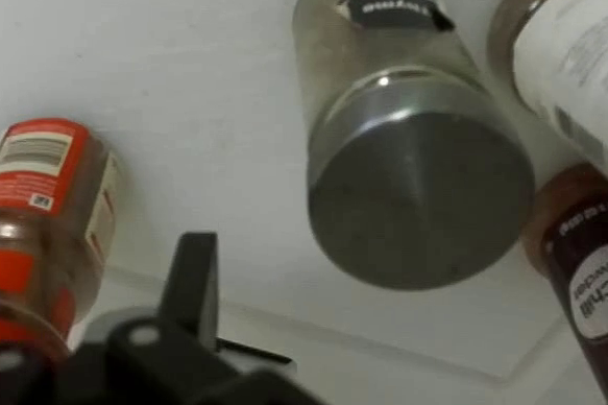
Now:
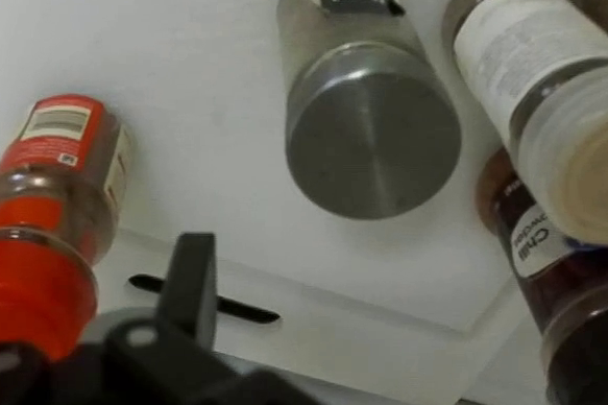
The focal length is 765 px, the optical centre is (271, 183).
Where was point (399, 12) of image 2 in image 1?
[447, 25]
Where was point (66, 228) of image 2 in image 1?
[36, 290]
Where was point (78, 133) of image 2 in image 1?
[56, 166]
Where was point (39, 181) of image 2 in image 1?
[6, 229]
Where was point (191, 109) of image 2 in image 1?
[191, 133]
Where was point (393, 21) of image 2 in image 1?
[440, 38]
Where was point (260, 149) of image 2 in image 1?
[271, 179]
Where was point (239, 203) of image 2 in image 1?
[247, 238]
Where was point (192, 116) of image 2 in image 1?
[192, 141]
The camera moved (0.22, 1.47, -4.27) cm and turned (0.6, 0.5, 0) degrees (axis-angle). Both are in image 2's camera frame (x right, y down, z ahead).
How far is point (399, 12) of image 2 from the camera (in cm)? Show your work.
Same point in image 1: (447, 25)
Lens distortion: small
Corrected for the turn = (447, 25) rotated by (-0.6, -0.5, 0) degrees = (440, 34)
Shift in x = 440 - 399 = 41 px
Pixels from centre = 440 - 271 = 169 px
Depth = (focal length × move right - pixels from centre × move ahead) / shift = (765 × 0.22 - 169 × (-4.27)) / 41 = (168.3 - (-721.63)) / 41 = 889.93 / 41 = 21.7 cm
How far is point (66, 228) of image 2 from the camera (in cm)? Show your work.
Same point in image 1: (36, 290)
Lens distortion: small
Corrected for the turn = (36, 290) rotated by (-0.6, -0.5, 0) degrees = (28, 298)
Shift in y = 298 - 228 = 70 px
Pixels from centre = 298 - 183 = 115 px
Depth = (focal length × move down - pixels from centre × move ahead) / shift = (765 × 1.47 - 115 × (-4.27)) / 70 = (1124.55 - (-491.05)) / 70 = 1615.6 / 70 = 23.1 cm
